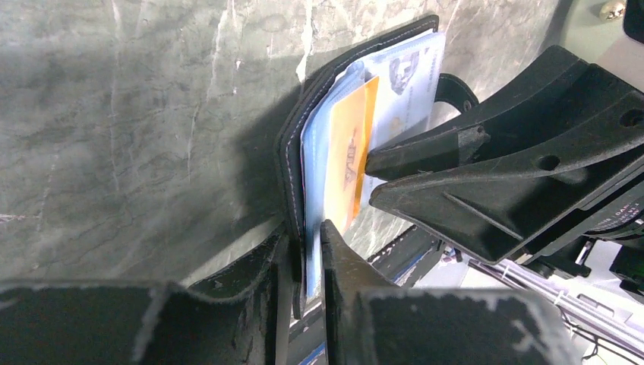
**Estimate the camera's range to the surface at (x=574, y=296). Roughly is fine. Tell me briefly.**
About 700 millimetres.

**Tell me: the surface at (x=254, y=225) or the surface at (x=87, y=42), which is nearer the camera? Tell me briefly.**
Closer: the surface at (x=87, y=42)

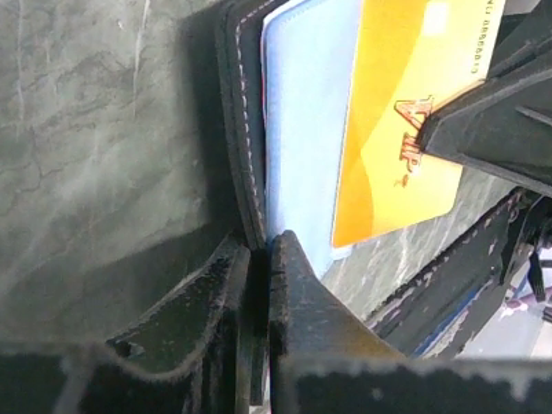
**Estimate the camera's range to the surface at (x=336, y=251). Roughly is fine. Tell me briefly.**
About 188 millimetres.

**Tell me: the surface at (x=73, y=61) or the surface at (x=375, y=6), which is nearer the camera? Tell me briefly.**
Closer: the surface at (x=73, y=61)

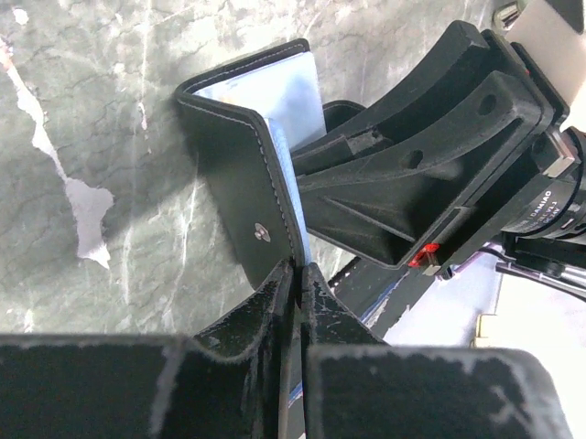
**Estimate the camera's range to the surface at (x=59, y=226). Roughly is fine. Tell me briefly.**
About 150 millimetres.

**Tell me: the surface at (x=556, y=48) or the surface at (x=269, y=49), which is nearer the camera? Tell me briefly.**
Closer: the surface at (x=556, y=48)

